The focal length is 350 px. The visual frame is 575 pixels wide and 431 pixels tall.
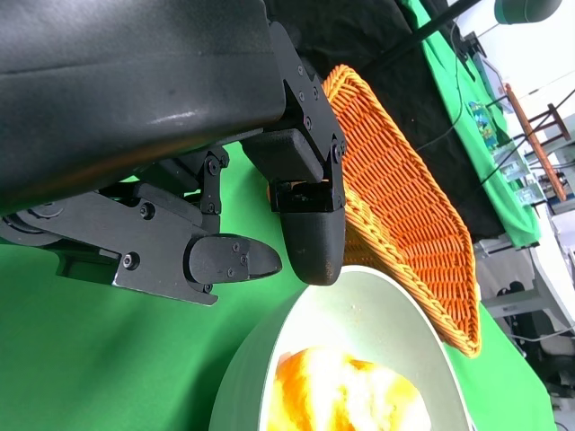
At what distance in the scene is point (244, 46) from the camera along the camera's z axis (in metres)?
0.072

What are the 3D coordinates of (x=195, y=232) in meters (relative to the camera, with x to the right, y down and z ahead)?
(-0.028, 0.005, 0.102)

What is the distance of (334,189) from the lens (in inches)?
5.17

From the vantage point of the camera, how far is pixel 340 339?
10.81 inches

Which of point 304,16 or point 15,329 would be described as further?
point 304,16

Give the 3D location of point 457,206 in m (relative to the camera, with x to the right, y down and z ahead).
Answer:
(0.445, -0.027, 0.953)

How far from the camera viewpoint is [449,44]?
3.132 feet

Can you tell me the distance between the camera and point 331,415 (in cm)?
18.0

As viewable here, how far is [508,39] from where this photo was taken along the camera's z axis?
1602mm

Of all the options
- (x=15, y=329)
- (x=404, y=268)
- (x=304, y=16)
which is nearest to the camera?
(x=15, y=329)

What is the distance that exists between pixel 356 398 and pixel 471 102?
3.029ft

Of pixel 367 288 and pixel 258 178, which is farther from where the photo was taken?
pixel 258 178

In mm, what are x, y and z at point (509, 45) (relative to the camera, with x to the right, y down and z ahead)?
(1001, -790, 1610)

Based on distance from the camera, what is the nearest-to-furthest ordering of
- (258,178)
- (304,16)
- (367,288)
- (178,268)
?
(178,268), (367,288), (258,178), (304,16)

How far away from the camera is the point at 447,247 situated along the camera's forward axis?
0.461 meters

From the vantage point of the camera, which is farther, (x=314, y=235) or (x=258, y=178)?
(x=258, y=178)

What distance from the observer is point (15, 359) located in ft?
0.544

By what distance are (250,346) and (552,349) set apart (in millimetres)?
2004

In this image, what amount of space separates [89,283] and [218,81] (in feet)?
0.598

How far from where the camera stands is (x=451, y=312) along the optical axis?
39.6 centimetres

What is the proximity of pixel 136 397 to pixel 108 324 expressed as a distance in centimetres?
4.4

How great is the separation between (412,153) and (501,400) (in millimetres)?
420

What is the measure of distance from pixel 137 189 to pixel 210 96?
0.036 metres
